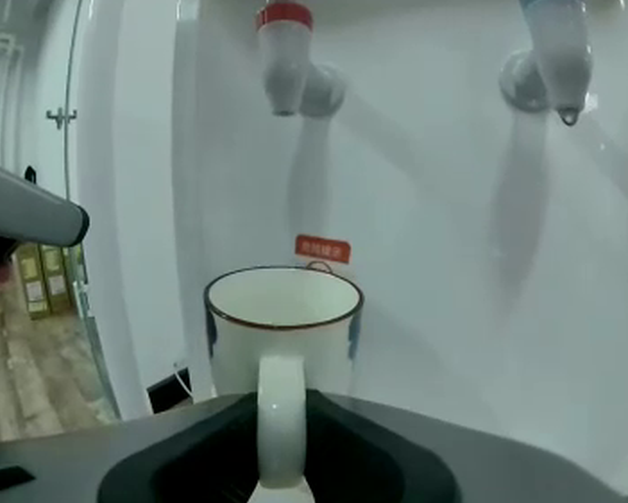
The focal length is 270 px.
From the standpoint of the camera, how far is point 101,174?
46.5cm

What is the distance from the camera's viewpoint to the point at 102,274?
1.645 feet

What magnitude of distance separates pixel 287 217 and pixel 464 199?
9.9cm

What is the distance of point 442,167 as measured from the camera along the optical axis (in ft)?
0.42

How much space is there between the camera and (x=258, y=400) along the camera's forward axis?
0.09m

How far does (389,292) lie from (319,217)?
58mm

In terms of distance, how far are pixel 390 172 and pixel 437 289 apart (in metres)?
0.07

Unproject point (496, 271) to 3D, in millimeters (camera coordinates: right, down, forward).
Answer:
(92, 9, 125)

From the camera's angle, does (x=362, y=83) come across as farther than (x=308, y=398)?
Yes

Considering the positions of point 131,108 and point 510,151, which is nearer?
point 510,151

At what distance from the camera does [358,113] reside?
13.6 centimetres

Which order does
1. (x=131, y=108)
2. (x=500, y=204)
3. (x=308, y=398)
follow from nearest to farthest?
1. (x=308, y=398)
2. (x=500, y=204)
3. (x=131, y=108)

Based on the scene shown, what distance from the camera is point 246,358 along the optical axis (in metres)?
0.10

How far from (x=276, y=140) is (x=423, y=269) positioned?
0.370ft

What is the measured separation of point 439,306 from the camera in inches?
5.45

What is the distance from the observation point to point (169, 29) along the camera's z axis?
50.6 cm

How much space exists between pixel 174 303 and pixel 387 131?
677mm

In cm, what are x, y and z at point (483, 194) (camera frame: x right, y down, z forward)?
(8.3, -2.8, 12.2)

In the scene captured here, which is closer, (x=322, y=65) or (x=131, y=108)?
(x=322, y=65)

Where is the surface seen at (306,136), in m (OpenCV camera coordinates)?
(-0.003, -0.066, 0.150)

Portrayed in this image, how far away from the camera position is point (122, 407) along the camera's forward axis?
558 millimetres

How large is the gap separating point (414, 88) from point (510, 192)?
0.07 meters

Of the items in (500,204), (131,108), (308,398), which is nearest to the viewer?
(308,398)
